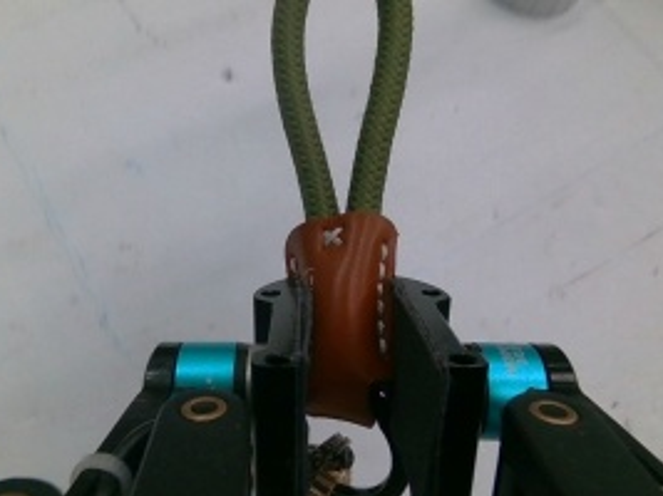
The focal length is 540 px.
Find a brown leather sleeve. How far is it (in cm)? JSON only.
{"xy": [341, 246], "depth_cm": 10.1}
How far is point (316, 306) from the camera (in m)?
0.102
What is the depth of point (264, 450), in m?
0.080
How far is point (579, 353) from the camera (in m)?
0.205
